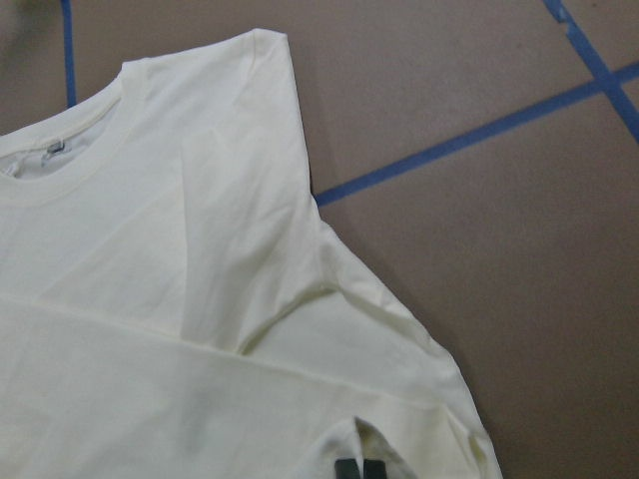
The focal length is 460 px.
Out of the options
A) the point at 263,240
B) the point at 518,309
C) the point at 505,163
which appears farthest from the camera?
the point at 263,240

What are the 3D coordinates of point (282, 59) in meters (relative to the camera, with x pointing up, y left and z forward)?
(0.137, 0.030, 0.352)

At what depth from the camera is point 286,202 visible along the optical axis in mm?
319

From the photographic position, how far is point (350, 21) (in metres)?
0.365

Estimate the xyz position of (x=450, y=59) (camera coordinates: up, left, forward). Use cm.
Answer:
(12.8, -9.3, 32.9)

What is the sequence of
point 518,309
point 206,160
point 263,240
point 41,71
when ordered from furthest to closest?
1. point 41,71
2. point 206,160
3. point 263,240
4. point 518,309

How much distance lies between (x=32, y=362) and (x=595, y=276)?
1.251ft

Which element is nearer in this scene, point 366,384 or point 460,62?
point 366,384

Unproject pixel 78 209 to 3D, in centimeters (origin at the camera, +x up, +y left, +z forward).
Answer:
(2.4, 20.0, 38.2)

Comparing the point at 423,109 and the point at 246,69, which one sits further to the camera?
the point at 246,69

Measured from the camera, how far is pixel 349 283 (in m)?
0.290

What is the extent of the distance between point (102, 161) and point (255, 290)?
0.194 metres

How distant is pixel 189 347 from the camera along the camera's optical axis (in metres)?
0.307

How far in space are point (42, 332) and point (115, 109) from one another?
19.9 centimetres

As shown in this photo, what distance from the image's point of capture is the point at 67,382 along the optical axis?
325 mm

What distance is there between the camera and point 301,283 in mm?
301

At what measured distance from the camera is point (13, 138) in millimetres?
438

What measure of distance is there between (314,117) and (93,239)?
19.8cm

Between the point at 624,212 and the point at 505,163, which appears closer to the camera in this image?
the point at 624,212

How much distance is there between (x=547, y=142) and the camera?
0.289 metres

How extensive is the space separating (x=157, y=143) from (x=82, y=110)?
0.102 m

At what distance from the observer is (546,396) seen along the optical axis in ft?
0.795

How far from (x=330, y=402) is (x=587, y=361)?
141mm
